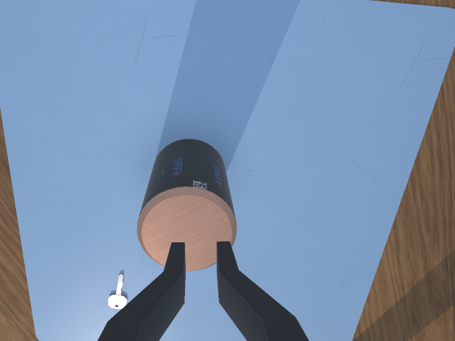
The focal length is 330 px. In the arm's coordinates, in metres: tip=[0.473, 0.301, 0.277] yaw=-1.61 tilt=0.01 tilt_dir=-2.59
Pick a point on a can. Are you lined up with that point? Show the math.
Can: at (187, 204)
Spot straight below the gripper: (197, 136)
Gap right in the picture ≈ -0.009 m
Gap up in the picture ≈ -0.012 m
Picture right, in the arm's axes = (cos(yaw), sin(yaw)) = (cos(-1.61), sin(-1.61)) = (-0.039, -0.999)
Picture up, in the arm's axes = (-sin(yaw), cos(yaw)) = (0.999, -0.039)
Move = gap right · picture right + gap up · picture up = -0.009 · (-0.039, -0.999) + (-0.012) · (0.999, -0.039) = (-0.012, 0.009) m
New position = tip + move = (0.473, 0.301) + (-0.012, 0.009) = (0.461, 0.310) m
Distance to move = √((-0.012)² + 0.009²) = 0.015 m
Lined up (within 0.02 m)? 0.015 < 0.02, so yes
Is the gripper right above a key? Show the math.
Key: at (117, 296)
Spot straight below the gripper: (197, 136)
Gap right in the picture ≈ -0.100 m
Gap up in the picture ≈ -0.201 m
Picture right, in the arm's axes = (cos(yaw), sin(yaw)) = (cos(-1.61), sin(-1.61)) = (-0.039, -0.999)
Picture up, in the arm's axes = (-sin(yaw), cos(yaw)) = (0.999, -0.039)
Move = gap right · picture right + gap up · picture up = -0.100 · (-0.039, -0.999) + (-0.201) · (0.999, -0.039) = (-0.197, 0.108) m
New position = tip + move = (0.473, 0.301) + (-0.197, 0.108) = (0.276, 0.409) m
Distance to move = √((-0.197)² + 0.108²) = 0.225 m
Lined up (within 0.02 m)? 0.225 ≥ 0.02, so no
